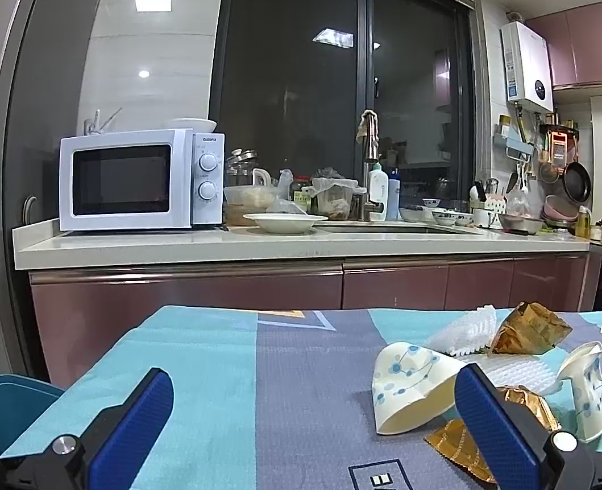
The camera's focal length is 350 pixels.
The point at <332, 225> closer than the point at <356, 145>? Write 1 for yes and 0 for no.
1

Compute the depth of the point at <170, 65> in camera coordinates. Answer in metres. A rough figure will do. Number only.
1.1

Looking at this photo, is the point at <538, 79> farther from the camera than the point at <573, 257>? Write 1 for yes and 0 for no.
1

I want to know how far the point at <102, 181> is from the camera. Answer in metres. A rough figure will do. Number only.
0.8

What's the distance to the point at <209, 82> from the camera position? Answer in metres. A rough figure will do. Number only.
1.2

